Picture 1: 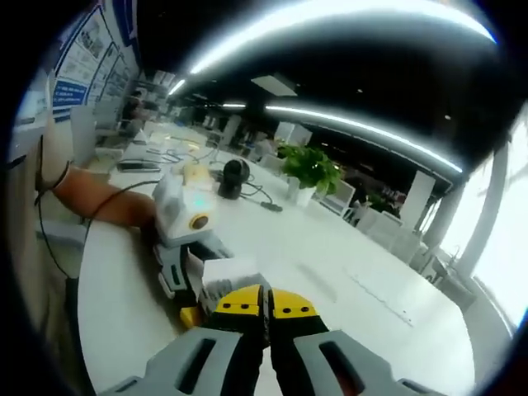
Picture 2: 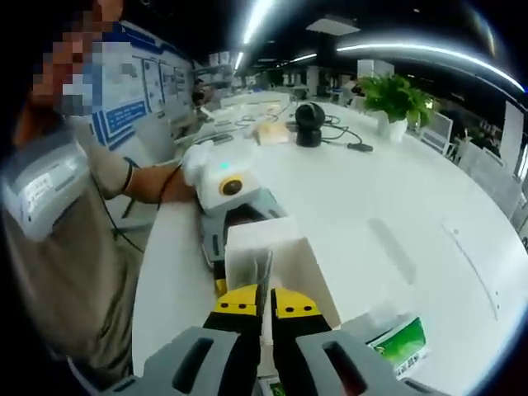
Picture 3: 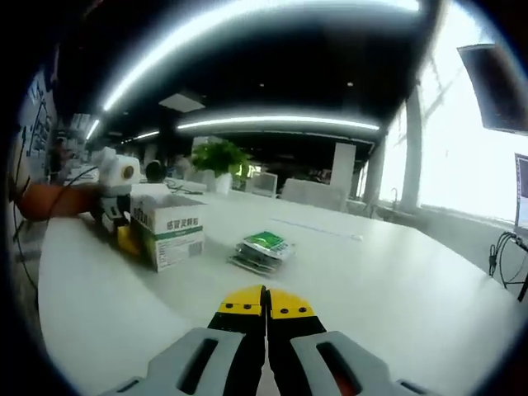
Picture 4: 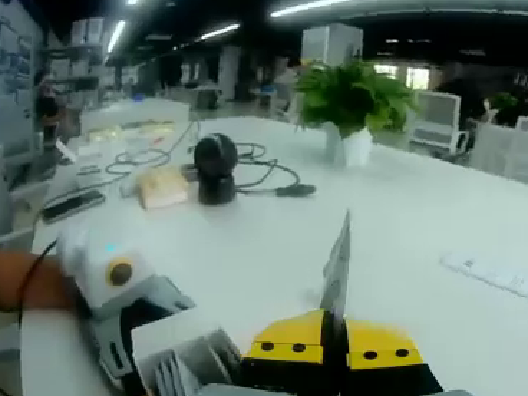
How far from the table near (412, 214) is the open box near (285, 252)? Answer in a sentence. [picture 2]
A straight line from the open box near (285, 252) to the table near (412, 214) would be 0.298 m long.
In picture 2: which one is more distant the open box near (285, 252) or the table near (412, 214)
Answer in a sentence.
As for the open box near (285, 252) and the table near (412, 214), the farther away is the table.
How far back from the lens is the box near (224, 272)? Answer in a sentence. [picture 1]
The range from the camera to the box near (224, 272) is 0.173 m.
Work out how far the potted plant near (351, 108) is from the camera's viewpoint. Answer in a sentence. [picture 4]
The potted plant near (351, 108) appears at a camera distance of 0.763 m.
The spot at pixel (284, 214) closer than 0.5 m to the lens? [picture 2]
yes
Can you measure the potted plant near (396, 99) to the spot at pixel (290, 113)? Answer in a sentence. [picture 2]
A straight line from the potted plant near (396, 99) to the spot at pixel (290, 113) would be 0.639 m long.
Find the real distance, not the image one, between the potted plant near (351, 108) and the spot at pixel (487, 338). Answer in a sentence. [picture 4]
The distance of the potted plant near (351, 108) from the spot at pixel (487, 338) is about 0.659 m.
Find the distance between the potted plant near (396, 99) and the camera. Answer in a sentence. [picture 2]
The potted plant near (396, 99) appears at a camera distance of 0.461 m.
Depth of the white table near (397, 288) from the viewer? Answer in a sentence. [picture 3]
From the lens, the white table near (397, 288) is about 0.183 m away.
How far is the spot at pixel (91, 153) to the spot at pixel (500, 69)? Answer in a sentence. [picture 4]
The distance separating the spot at pixel (91, 153) and the spot at pixel (500, 69) is roughly 5.008 m.
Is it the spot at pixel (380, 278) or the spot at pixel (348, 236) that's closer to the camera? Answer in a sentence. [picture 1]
For the spot at pixel (380, 278) versus the spot at pixel (348, 236), closer to the camera is the spot at pixel (380, 278).
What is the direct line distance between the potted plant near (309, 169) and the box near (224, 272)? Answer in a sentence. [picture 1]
The vector from the potted plant near (309, 169) to the box near (224, 272) has a length of 0.722 m.
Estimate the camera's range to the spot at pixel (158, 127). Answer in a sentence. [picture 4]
Looking through the camera, the spot at pixel (158, 127) is about 1.465 m away.
